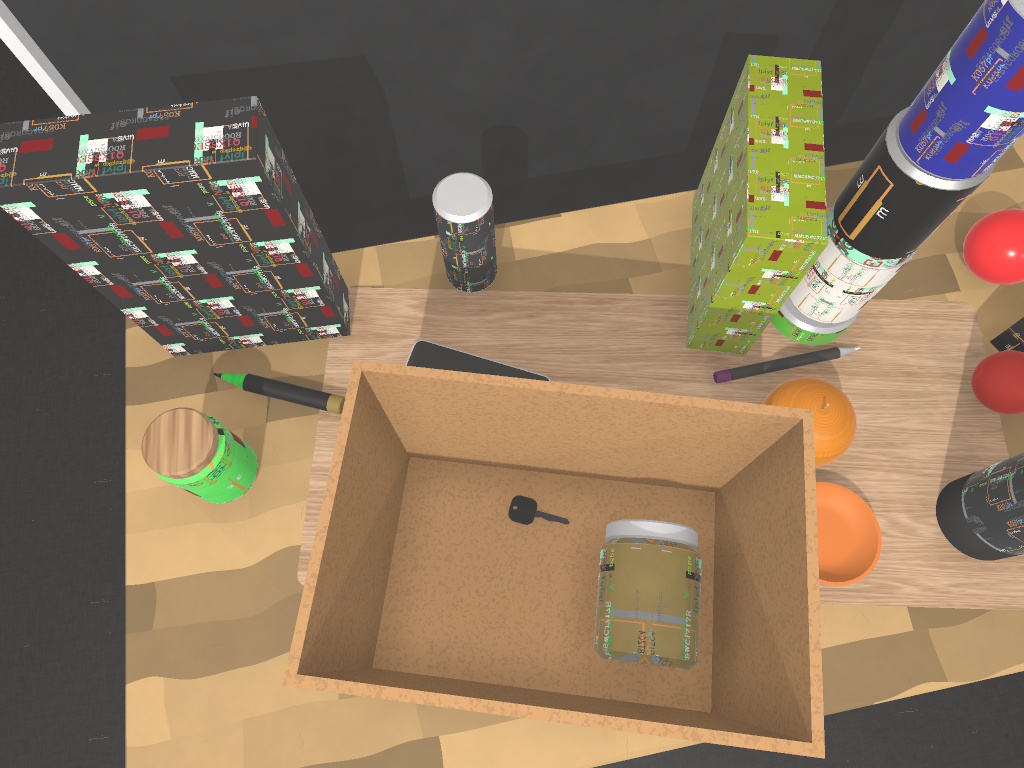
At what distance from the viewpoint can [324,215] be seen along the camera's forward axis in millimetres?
1001

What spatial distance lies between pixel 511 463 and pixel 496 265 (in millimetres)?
211

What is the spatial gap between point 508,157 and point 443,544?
0.562 metres

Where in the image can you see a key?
[530,512]

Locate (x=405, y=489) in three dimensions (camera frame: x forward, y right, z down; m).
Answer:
(0.656, -0.099, 0.098)

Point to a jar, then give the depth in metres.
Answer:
(199, 455), 0.565 metres

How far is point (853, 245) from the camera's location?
55.8 centimetres

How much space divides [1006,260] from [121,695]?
161.7 centimetres

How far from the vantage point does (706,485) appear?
0.632 meters

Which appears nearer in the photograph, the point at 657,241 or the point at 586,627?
the point at 586,627

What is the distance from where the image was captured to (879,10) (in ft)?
2.782

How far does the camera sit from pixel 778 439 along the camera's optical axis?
492 mm

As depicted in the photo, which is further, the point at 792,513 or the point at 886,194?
the point at 886,194

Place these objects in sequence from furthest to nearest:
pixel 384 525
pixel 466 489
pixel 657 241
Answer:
pixel 657 241 > pixel 466 489 > pixel 384 525

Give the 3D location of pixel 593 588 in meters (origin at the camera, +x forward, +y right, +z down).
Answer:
(0.622, 0.072, 0.180)

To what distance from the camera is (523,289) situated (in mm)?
734

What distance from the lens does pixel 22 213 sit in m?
0.481

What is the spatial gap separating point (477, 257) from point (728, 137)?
0.815 feet

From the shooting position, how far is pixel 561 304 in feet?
2.383
